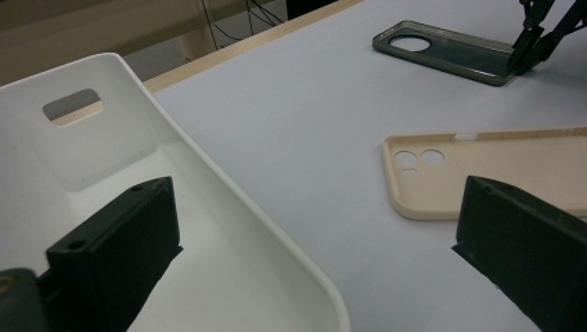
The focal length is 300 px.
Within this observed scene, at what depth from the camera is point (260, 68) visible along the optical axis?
401mm

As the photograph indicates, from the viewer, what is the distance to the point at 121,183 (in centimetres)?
26.3

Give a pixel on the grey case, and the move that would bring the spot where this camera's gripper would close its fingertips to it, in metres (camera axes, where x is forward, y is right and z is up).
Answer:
(443, 53), offset (0.250, 0.174, 0.145)

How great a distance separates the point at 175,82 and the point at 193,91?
0.098m

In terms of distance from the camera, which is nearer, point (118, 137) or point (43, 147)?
point (43, 147)

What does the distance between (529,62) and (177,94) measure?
1.289ft

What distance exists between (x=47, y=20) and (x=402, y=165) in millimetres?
1596

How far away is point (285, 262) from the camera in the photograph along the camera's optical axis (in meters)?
0.112

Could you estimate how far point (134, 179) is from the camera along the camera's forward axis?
26.5 cm

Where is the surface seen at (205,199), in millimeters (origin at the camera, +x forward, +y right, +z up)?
(228, -66, -25)

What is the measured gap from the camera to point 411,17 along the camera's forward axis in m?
0.462

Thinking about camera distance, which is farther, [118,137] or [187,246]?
[118,137]

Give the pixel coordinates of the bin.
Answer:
(104, 159)

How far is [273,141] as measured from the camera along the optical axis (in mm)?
285

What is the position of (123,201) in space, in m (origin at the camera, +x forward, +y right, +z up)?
(0.077, -0.043, -0.009)

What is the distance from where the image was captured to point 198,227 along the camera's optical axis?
0.220m

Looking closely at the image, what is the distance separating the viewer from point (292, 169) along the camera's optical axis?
0.837ft

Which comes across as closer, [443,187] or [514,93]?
[443,187]

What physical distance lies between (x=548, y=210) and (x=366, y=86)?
287mm
